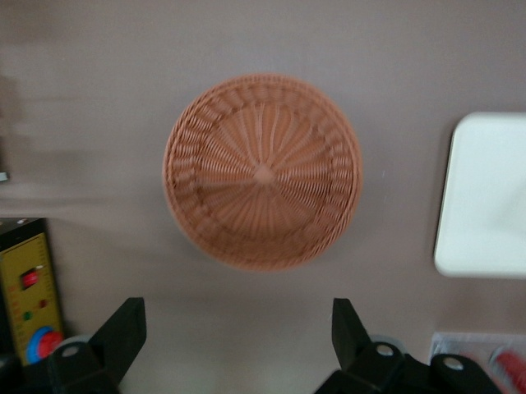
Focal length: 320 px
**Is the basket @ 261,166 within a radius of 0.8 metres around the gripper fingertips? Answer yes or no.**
yes

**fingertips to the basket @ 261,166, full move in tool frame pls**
0.009 metres to the right, 0.050 metres up, 0.359 metres forward

